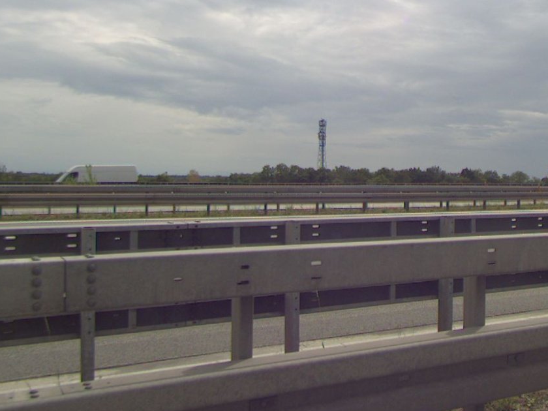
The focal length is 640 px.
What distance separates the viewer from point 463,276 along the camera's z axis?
3263 millimetres

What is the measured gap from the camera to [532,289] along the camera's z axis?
25.7ft

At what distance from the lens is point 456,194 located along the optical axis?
25.6m

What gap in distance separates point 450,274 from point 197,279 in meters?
6.16

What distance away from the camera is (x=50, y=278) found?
8.87 meters

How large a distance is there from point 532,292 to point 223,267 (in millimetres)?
4439

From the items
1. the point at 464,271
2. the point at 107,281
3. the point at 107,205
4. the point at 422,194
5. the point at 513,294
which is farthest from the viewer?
the point at 422,194

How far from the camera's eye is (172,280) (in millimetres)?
8592

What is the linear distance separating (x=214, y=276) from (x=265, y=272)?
74 centimetres

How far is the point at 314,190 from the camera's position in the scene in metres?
22.8

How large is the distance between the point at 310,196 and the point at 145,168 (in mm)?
26829

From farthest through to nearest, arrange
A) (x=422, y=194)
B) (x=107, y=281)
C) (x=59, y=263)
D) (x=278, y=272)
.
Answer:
(x=422, y=194) > (x=278, y=272) > (x=107, y=281) > (x=59, y=263)

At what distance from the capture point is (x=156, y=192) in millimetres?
20593

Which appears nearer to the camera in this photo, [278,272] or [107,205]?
[278,272]

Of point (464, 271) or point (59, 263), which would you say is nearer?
point (464, 271)

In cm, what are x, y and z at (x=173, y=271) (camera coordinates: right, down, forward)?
(-139, 88, 944)

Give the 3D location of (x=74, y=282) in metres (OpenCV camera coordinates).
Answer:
(-2.50, 0.92, 8.64)

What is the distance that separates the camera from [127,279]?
8.82 metres

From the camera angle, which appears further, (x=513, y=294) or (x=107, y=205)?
(x=107, y=205)

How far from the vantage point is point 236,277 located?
29.2 feet

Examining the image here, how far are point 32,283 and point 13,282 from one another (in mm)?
379

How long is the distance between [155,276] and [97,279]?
0.74m

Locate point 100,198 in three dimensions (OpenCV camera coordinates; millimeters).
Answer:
(-5092, -226, 20073)
